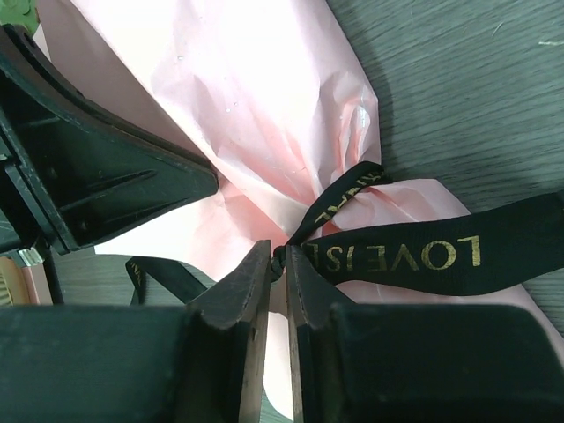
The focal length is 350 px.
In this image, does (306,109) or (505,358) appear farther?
(306,109)

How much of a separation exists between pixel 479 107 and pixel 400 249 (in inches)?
2.66

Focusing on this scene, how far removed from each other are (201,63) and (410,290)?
13.9cm

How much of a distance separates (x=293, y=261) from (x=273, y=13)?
111mm

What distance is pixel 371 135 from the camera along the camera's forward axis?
0.15 m

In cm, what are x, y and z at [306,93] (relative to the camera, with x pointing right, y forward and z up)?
(1.0, 15.1, 5.1)

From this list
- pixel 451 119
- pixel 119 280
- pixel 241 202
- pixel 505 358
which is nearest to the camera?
pixel 505 358

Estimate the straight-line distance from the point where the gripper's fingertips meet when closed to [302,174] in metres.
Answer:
0.04

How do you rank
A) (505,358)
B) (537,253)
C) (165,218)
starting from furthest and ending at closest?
(165,218) → (537,253) → (505,358)

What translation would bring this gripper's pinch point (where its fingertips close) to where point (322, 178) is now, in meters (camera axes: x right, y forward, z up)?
(0.020, -0.001, 0.032)

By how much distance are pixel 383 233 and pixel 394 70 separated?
0.08 m

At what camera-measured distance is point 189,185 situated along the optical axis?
0.622 ft

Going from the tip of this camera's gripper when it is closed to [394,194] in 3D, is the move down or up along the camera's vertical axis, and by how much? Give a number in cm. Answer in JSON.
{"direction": "up", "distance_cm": 2.5}

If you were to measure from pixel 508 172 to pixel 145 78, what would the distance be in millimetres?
167

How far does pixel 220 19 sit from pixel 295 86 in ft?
0.16

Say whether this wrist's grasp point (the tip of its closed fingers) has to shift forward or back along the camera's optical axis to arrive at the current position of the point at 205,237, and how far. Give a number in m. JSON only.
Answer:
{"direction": "forward", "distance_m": 0.064}

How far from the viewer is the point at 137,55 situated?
16.6 centimetres

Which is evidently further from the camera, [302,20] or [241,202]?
[241,202]

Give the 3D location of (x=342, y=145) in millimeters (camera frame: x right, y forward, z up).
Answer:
(26, 153, 29)

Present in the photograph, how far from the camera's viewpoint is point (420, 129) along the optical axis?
154 millimetres

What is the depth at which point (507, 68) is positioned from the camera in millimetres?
131

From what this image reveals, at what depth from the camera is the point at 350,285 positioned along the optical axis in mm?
136

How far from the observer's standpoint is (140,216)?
18.1cm

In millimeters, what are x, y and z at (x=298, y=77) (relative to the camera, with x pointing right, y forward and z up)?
(7, 153, 59)

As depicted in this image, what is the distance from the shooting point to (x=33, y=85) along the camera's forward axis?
135 millimetres

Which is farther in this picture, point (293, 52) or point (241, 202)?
point (241, 202)

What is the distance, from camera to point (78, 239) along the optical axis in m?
0.16
